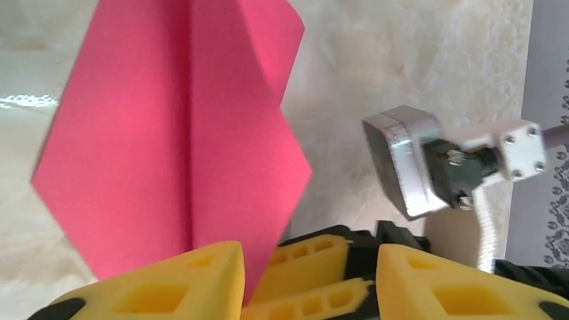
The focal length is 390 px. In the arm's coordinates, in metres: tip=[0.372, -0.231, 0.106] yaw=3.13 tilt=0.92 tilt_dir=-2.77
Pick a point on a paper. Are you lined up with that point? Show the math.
Paper: pixel (171, 156)
Going straight down, the gripper lands at: (130, 184)
Gap right in the picture ≈ 0.018 m
Gap up in the picture ≈ 0.008 m
Picture right, in the arm's axes = (cos(yaw), sin(yaw)) = (cos(3.13), sin(3.13)) = (-1.000, 0.012)
Picture up, in the arm's axes = (-sin(yaw), cos(yaw)) = (-0.012, -1.000)
Move = gap right * picture right + gap up * picture up = 0.018 * (-1.000, 0.012) + 0.008 * (-0.012, -1.000) = (-0.018, -0.008) m
Target = tip + move = (0.372, -0.231) + (-0.018, -0.008) = (0.354, -0.239) m
Length of the move = sqrt((-0.018)^2 + (-0.008)^2) = 0.01970 m
Lined up (within 0.02 m)? 0.01970 < 0.02, so yes
